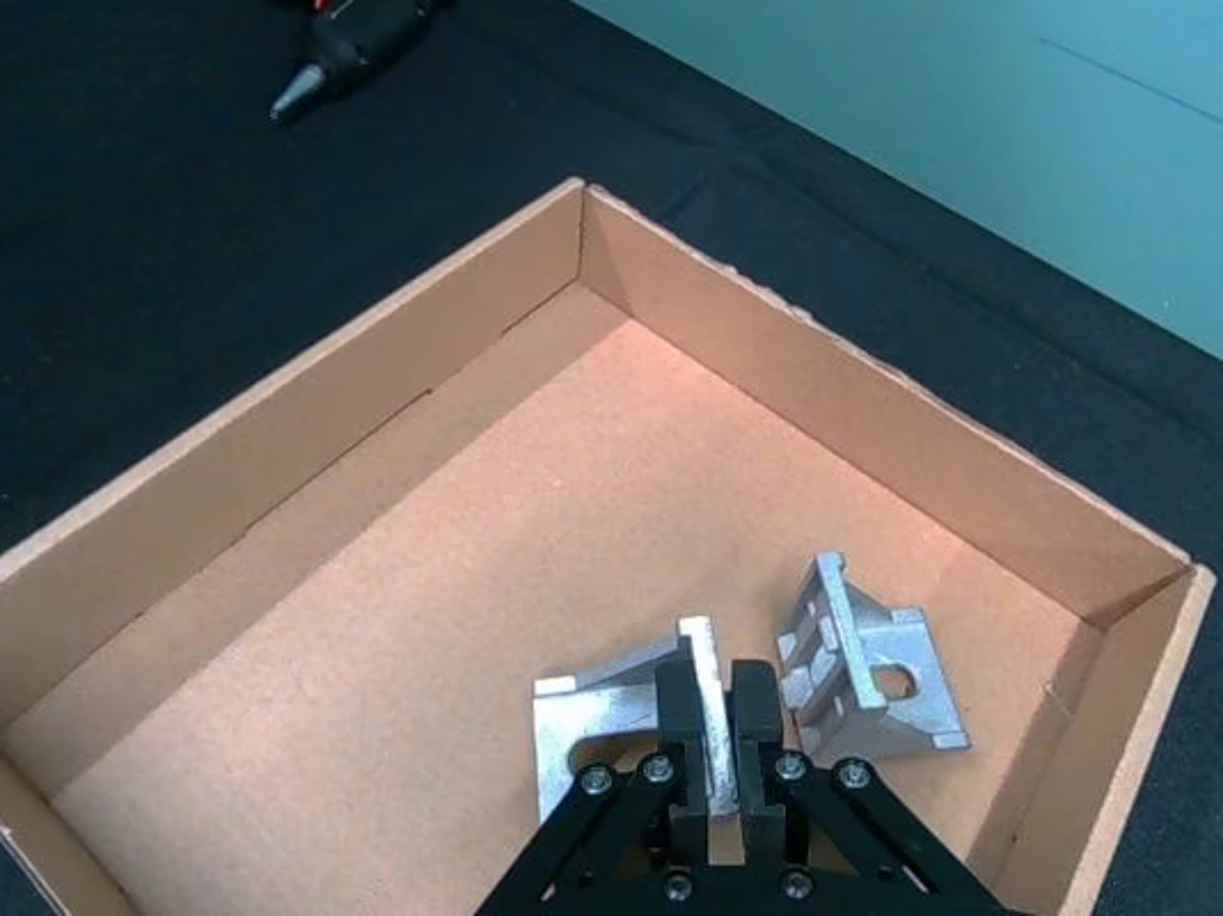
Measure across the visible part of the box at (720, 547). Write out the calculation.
Actual size: about 25.8 cm
Endpoints: (14, 549), (1171, 546)
Apparent size = sqrt((1171 - 14)^2 + (549 - 546)^2) = 1157 px
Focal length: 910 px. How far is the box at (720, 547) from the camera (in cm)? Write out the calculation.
Depth = focal length * actual size / apparent size = 910 * 25.8 / 1157 = 20.3 cm
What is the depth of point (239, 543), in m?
0.227
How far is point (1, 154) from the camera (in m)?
0.308
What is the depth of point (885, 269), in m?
0.327
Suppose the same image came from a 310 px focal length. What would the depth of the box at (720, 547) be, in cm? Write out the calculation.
Depth = focal length * actual size / apparent size = 310 * 25.8 / 1157 = 6.9 cm
